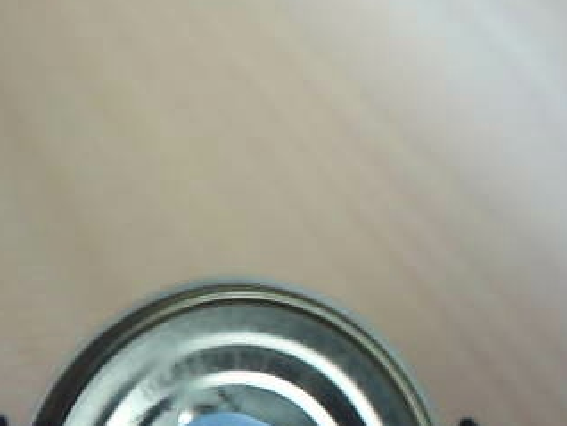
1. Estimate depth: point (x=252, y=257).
21.0 cm
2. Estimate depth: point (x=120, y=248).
21.3 cm
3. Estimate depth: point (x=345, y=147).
21.8 cm
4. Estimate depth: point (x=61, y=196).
21.8 cm
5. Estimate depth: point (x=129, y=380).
10.5 cm
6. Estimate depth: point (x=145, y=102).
22.6 cm
